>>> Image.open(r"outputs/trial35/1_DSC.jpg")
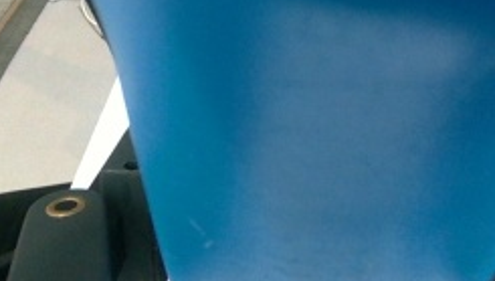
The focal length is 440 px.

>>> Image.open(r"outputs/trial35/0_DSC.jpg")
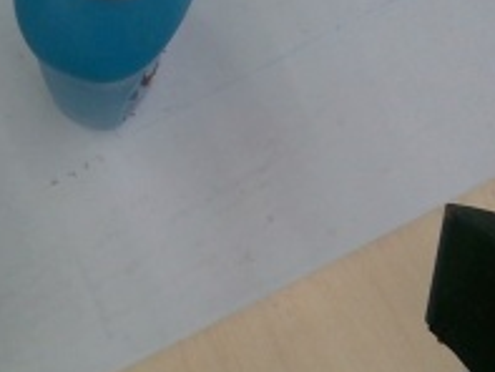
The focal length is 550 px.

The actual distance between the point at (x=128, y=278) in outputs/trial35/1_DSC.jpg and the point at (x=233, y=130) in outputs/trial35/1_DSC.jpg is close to 5.0 cm.
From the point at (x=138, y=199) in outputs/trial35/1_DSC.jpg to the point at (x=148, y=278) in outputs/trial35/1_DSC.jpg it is 1.5 cm.
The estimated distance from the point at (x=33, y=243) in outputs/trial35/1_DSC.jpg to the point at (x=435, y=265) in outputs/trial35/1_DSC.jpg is 5.9 cm.
